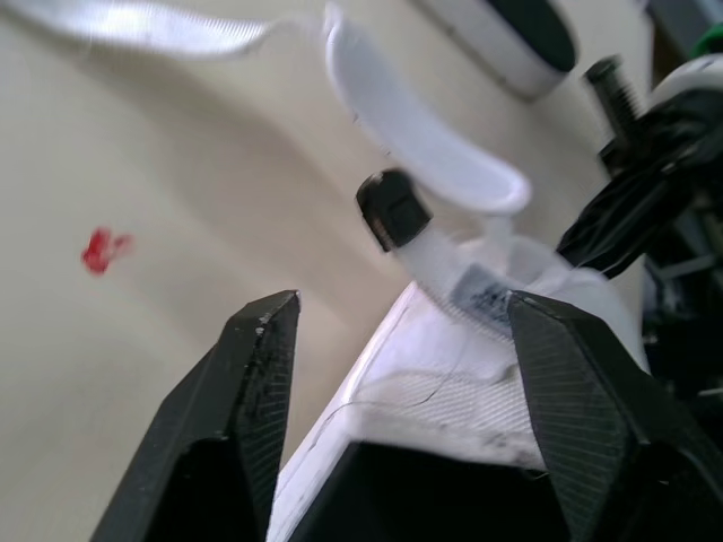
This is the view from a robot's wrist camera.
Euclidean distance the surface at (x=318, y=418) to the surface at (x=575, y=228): 15.0 centimetres
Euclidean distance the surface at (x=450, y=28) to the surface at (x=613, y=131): 9.7 centimetres
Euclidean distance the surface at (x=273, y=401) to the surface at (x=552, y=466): 4.9 centimetres
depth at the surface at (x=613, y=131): 20.9 centimetres
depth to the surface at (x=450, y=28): 22.8 centimetres
